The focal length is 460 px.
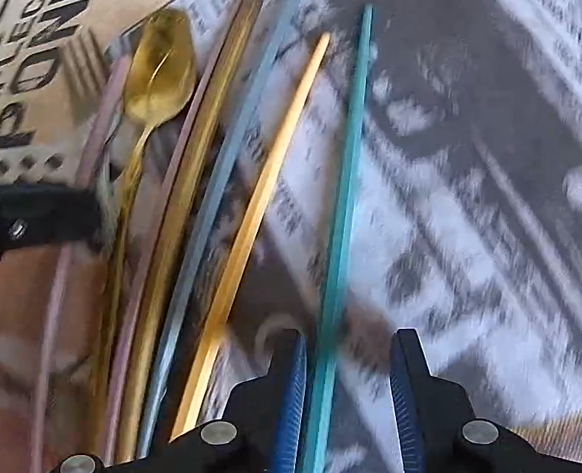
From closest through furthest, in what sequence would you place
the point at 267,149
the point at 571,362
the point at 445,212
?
the point at 571,362
the point at 445,212
the point at 267,149

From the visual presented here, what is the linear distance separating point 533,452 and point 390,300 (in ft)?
0.22

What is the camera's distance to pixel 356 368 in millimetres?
127

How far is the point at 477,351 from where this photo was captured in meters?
0.12

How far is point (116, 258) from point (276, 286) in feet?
0.20

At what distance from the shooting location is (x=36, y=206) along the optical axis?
5.22 inches

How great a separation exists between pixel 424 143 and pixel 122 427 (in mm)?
133

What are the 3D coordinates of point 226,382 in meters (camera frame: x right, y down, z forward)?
(-0.020, 0.044, 0.136)

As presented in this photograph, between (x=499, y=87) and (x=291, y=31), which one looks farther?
(x=291, y=31)

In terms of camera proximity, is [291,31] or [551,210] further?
[291,31]

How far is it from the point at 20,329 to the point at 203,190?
9.9 cm

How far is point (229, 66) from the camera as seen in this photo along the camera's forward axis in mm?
163

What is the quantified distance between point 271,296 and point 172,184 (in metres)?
0.05

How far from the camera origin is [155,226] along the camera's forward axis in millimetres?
153

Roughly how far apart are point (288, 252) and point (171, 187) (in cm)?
4.8

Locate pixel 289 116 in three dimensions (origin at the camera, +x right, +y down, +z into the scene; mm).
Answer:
(-1, -39, 148)

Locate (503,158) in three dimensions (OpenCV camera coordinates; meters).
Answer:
(0.065, -0.024, 0.130)

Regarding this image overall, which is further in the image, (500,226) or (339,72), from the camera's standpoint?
(339,72)

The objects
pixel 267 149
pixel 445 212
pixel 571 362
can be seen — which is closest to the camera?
pixel 571 362

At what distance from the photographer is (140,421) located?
0.14 metres

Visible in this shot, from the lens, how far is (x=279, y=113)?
0.15 m

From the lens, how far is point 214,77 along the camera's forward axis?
162mm

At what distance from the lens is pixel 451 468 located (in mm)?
69
